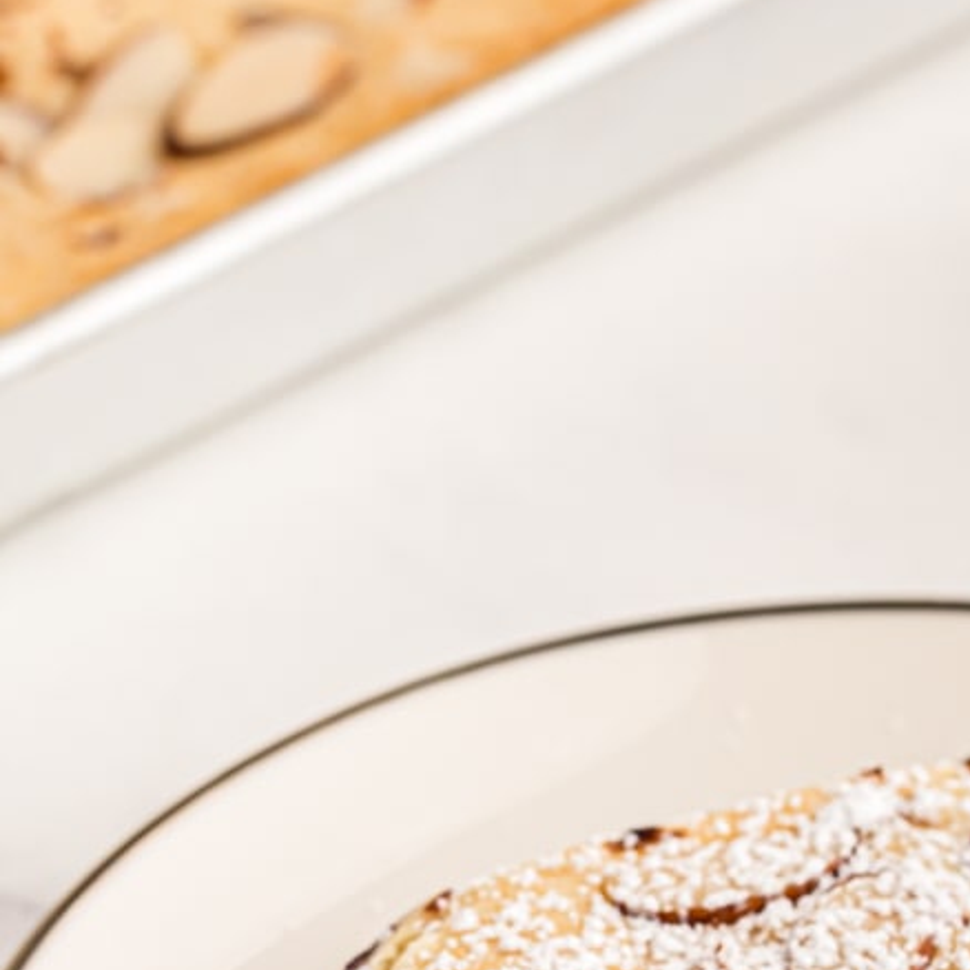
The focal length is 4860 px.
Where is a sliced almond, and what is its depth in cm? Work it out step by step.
Pixel: (729, 864)
Opposite edges: (607, 886), (853, 838)
Size in pixels = √((853 - 607)² + (886 - 838)²) = 251 px
Actual size ≈ 1.8 cm
Depth = focal length × actual size / size in pixels = 4860 × 1.8 / 251 = 34.9 cm
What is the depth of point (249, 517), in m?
0.432
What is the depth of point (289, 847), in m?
0.364
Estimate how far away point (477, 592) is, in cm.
42.7
